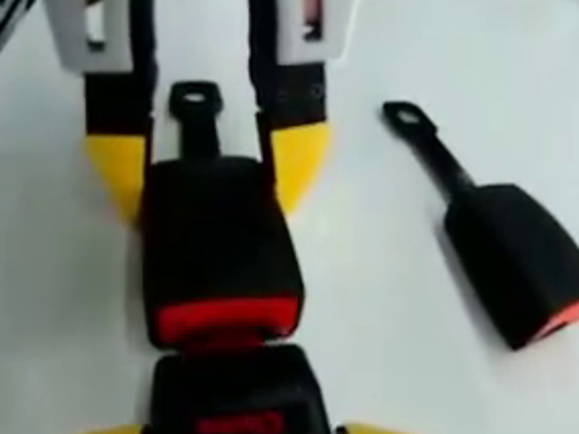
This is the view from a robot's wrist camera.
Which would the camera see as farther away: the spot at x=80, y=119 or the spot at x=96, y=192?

The spot at x=80, y=119 is farther.

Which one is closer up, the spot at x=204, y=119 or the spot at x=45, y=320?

I'd say the spot at x=45, y=320.

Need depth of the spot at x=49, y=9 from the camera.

It's roughly 0.104 meters from the lens.

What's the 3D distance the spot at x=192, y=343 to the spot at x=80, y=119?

~0.150 meters

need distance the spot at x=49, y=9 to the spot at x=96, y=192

About 0.094 meters, straight-line.

